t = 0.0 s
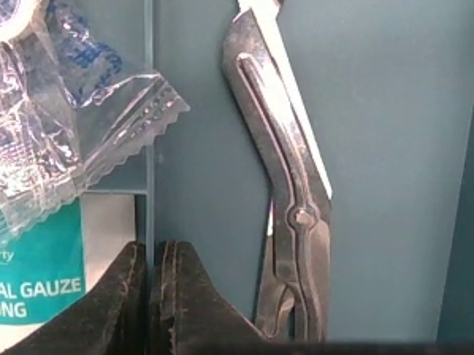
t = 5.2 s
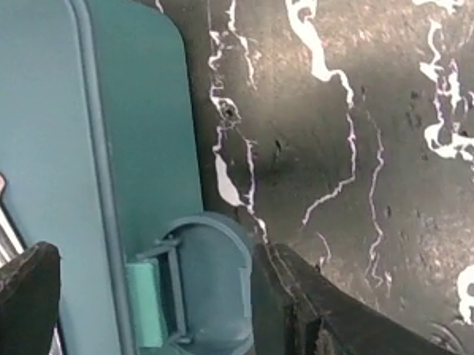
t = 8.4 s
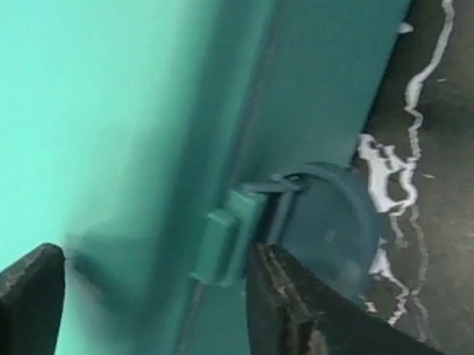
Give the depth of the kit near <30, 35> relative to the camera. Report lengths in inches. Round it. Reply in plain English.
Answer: The depth is 6 in.
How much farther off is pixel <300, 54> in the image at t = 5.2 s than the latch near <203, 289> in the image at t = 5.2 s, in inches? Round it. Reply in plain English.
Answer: Around 3 in, I think.
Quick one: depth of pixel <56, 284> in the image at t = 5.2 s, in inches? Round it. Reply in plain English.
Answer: Pixel <56, 284> in the image at t = 5.2 s sits about 6 in away.
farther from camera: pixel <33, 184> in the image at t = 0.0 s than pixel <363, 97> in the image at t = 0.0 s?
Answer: no
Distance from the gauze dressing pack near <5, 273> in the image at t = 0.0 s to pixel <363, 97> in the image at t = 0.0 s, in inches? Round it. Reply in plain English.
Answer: Estimated: 4 in.
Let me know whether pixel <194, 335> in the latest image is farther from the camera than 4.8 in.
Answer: yes
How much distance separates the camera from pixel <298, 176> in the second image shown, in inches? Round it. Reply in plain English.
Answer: About 12 in from the camera.
